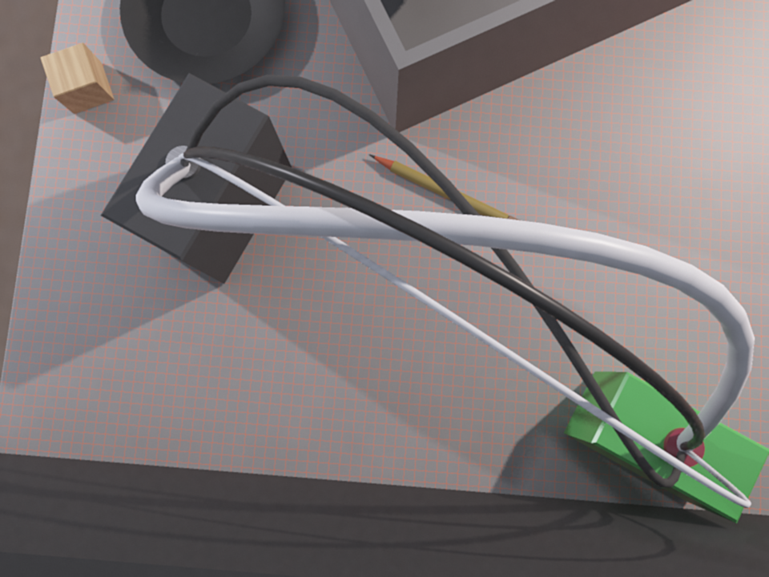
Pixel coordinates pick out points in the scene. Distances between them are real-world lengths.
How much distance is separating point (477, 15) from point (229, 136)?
26.5 centimetres

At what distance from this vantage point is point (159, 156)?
1.401 feet

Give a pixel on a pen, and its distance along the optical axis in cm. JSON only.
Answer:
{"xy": [434, 188], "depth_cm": 53.7}

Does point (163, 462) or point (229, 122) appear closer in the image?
point (229, 122)

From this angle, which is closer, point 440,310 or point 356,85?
point 440,310

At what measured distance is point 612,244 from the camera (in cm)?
27.4

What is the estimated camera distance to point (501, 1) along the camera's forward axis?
1.852 feet

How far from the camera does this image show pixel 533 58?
1.737ft

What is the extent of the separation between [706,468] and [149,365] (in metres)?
0.418

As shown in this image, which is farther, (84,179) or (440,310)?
(84,179)

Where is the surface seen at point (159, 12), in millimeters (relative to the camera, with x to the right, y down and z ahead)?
(-195, -238, 560)

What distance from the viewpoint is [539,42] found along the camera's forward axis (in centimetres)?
50.0

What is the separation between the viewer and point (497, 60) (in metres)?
0.496

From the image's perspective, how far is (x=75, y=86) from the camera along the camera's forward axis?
519 millimetres

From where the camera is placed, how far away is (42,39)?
1021 millimetres

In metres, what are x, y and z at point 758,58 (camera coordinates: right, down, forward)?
(0.325, -0.200, 0.562)

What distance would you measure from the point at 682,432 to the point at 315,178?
327 mm

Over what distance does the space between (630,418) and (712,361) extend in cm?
12.9
